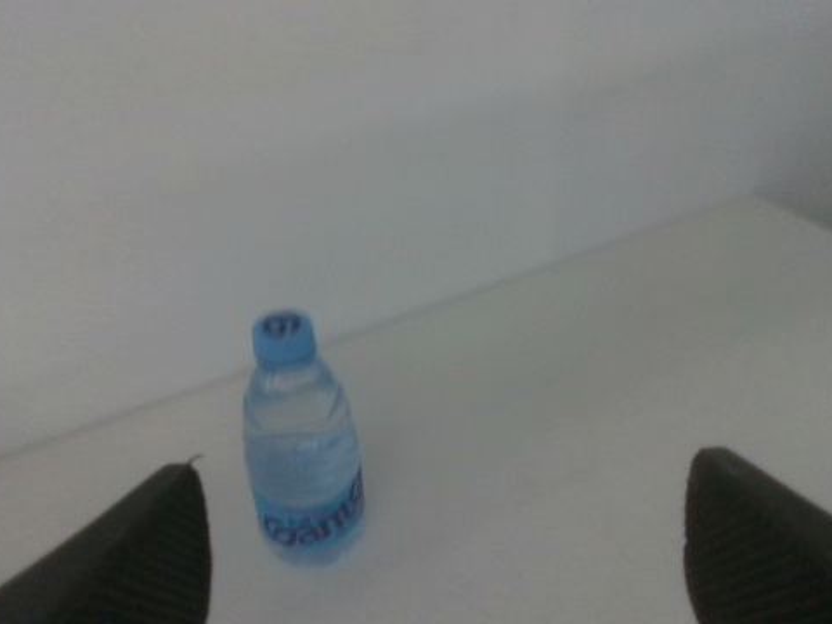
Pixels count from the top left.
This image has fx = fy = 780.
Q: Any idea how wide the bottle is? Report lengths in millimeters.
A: 61
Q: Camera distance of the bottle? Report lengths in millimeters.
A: 406
